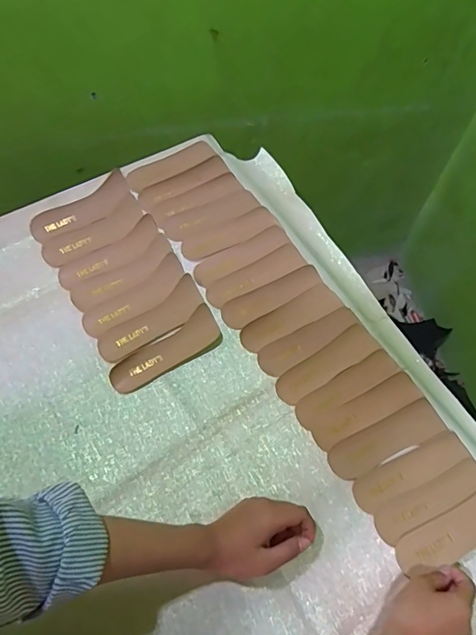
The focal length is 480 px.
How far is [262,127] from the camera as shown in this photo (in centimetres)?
102.0

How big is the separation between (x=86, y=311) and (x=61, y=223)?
0.149m

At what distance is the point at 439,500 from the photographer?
21.33 inches

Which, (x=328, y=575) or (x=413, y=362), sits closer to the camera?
(x=328, y=575)

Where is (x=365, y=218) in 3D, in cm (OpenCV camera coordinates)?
(37.0, -28.9, 134.2)

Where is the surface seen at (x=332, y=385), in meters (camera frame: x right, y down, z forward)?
(0.122, 0.085, 0.604)

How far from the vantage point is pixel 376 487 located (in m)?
0.554

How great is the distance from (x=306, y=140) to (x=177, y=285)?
59.0 cm

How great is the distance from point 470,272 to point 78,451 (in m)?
1.061

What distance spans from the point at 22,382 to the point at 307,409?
1.158 ft

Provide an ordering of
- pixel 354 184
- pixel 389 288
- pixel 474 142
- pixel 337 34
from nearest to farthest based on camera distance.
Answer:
pixel 337 34 → pixel 474 142 → pixel 354 184 → pixel 389 288

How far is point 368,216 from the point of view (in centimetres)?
133.7

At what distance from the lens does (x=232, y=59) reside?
2.865 feet

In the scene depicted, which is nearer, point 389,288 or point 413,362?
point 413,362

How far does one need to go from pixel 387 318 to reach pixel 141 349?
357 millimetres

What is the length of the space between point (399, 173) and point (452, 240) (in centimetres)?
24.2

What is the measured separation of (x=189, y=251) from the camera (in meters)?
0.696

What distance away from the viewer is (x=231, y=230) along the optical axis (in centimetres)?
70.7

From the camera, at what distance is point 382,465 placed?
564mm

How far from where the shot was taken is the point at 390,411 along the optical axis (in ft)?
1.919

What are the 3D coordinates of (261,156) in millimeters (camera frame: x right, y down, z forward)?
(41, -274, 796)

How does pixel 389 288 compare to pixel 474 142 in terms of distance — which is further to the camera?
pixel 389 288

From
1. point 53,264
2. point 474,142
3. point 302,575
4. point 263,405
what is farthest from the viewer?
point 474,142
